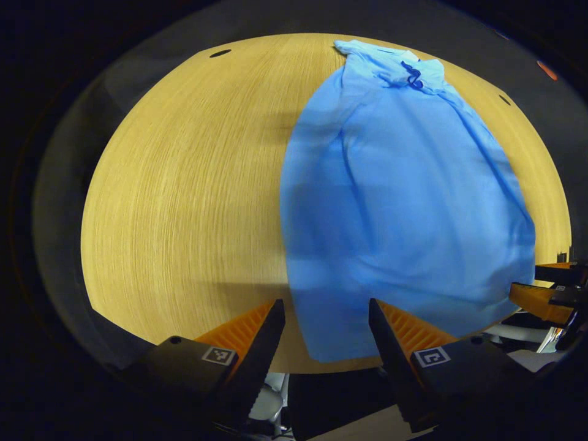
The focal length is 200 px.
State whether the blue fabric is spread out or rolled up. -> Mostly spread out
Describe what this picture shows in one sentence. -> A wide-angle view shows a piece of blue fabric that looks like a garment lying on a pale wooden table, with black and orange gripper fingers at the bottom edge.
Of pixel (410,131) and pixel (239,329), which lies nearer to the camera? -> pixel (239,329)
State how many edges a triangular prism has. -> Nine edges
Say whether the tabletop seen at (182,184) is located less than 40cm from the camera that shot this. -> yes
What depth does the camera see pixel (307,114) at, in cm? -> 18.7
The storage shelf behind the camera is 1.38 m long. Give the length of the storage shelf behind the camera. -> 1.38 m
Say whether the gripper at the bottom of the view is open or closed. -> The gripper is open.
